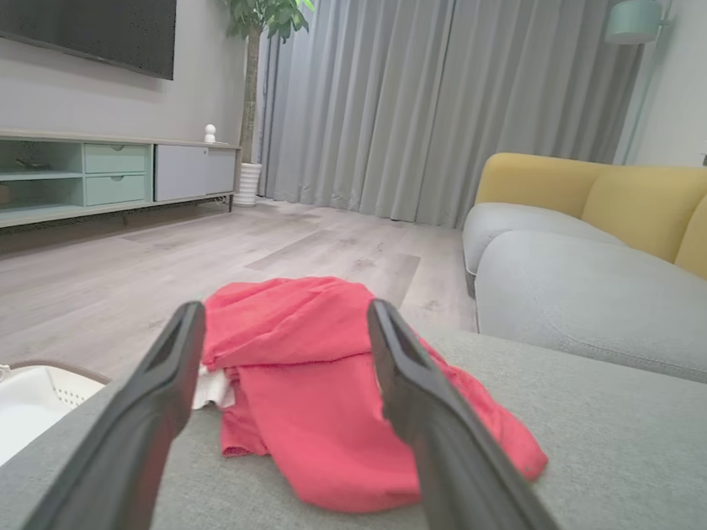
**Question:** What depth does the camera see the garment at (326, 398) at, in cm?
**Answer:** Approx. 26.4 centimeters.

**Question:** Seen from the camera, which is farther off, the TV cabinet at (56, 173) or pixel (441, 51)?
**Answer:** Pixel (441, 51).

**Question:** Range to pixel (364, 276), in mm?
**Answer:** Approx. 1958 millimeters.

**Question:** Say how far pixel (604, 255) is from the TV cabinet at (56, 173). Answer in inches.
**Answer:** Approx. 79.9 inches.

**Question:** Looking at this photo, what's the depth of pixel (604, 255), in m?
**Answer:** Approx. 1.225 meters.

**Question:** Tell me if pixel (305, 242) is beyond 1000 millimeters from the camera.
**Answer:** Yes.

